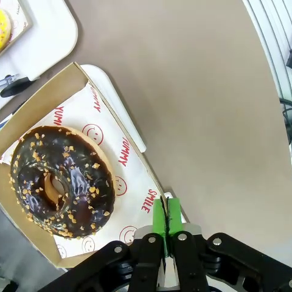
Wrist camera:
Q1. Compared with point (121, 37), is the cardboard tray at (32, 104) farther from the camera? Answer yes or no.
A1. no

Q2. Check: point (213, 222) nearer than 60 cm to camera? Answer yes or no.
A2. yes

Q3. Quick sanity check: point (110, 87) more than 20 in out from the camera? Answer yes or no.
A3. no

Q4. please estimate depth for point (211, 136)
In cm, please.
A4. around 37.7 cm

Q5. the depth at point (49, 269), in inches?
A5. around 92.7 in

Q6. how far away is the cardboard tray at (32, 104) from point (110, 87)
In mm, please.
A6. around 207 mm

